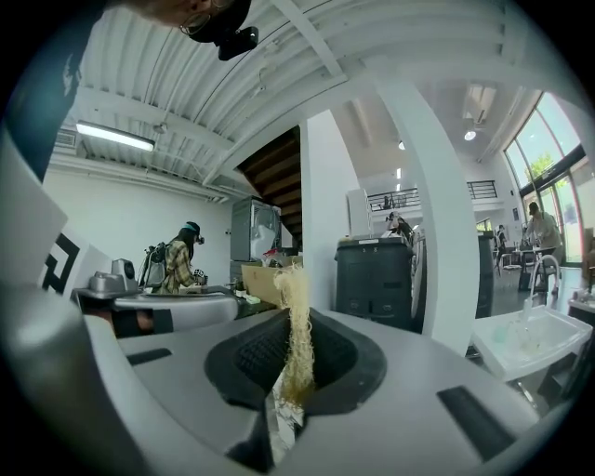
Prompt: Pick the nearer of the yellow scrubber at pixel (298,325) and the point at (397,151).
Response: yellow scrubber at pixel (298,325)

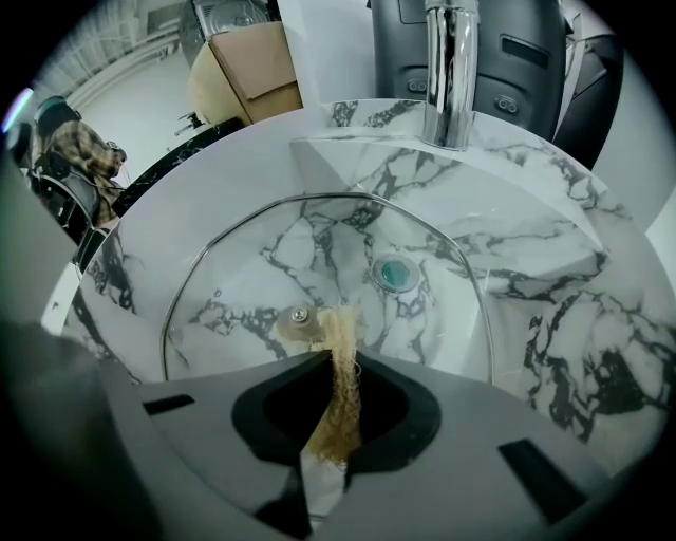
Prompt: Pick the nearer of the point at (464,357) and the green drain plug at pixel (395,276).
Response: point at (464,357)

